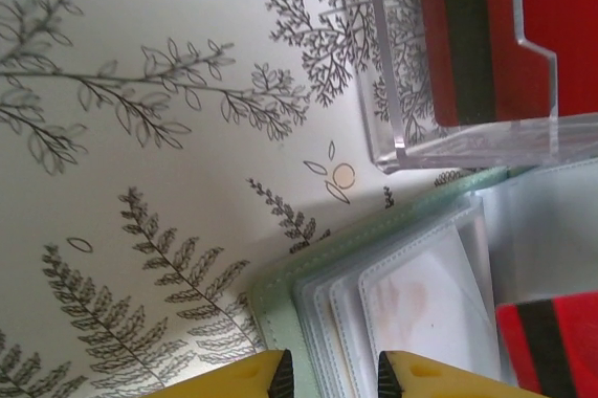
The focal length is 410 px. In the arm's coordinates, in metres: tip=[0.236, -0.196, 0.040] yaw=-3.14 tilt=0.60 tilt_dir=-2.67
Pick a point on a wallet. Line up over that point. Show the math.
Wallet: at (414, 279)
Going straight down, the gripper lands at: (285, 324)
Gap right in the picture: about 0.031 m
Gap up in the picture: about 0.013 m
Picture right, in the arm's axes = (cos(yaw), sin(yaw)) = (cos(-3.14), sin(-3.14)) = (-1.000, -0.002)
Picture up, in the arm's axes = (-sin(yaw), cos(yaw)) = (0.002, -1.000)
Move = gap right * picture right + gap up * picture up = 0.031 * (-1.000, -0.002) + 0.013 * (0.002, -1.000) = (-0.031, -0.013) m
Target = tip + move = (0.236, -0.196) + (-0.031, -0.013) = (0.205, -0.209) m
Distance to move = sqrt((-0.031)^2 + (-0.013)^2) = 0.034 m
Lined up before the move (within 0.02 m)? 0.034 >= 0.02, so no
